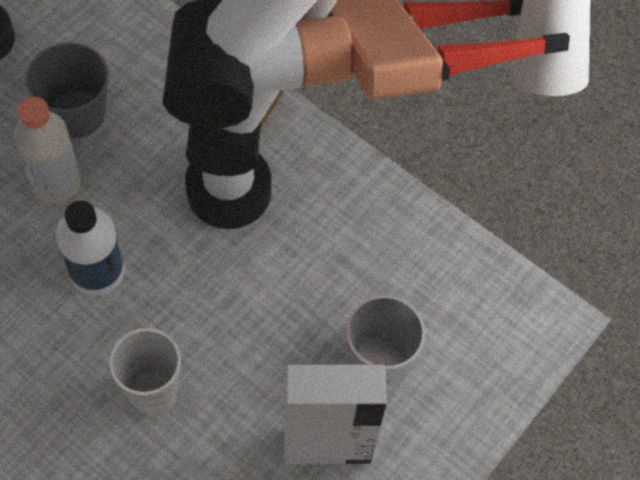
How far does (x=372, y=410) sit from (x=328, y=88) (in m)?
1.483

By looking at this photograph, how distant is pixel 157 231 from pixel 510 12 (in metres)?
0.472

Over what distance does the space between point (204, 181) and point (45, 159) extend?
0.168m

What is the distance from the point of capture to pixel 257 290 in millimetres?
1316

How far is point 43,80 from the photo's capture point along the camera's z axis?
1.370 meters

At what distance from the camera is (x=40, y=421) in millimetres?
1243

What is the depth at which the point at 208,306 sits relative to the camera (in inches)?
51.39

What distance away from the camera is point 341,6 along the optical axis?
1.050 metres

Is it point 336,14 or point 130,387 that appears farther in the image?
point 130,387

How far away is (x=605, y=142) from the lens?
2459 millimetres

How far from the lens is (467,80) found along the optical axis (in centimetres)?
251.3

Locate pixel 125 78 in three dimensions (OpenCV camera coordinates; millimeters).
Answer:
(-226, -188, 1428)

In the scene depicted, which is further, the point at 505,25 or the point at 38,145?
the point at 505,25

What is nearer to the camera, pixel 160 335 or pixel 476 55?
pixel 476 55

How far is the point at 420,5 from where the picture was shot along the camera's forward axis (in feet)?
3.495

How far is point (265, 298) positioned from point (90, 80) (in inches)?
12.85

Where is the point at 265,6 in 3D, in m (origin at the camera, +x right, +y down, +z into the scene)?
(-0.042, -0.180, 0.948)
